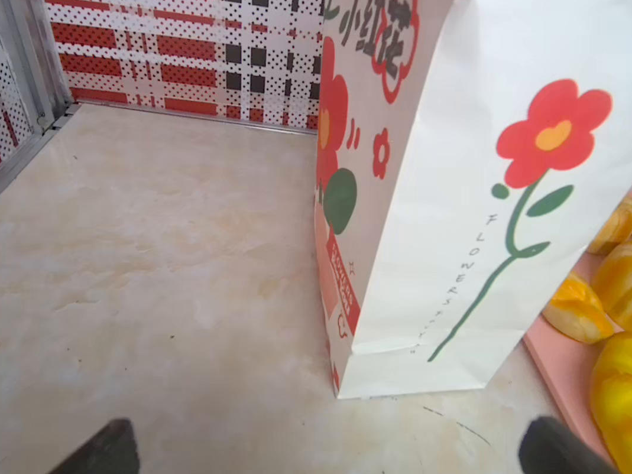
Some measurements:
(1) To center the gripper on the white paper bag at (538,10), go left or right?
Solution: Going by the photo, right.
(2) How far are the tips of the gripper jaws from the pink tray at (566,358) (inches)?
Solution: Close to 12.0 in.
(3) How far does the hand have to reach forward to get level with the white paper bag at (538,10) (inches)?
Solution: Around 2.6 in to go.
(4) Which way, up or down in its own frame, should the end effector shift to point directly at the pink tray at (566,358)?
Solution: Shift down.
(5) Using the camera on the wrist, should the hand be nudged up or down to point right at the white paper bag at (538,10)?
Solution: I'd say up.
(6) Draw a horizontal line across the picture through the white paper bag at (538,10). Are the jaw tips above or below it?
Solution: In the picture, the jaw tips are below the white paper bag at (538,10).
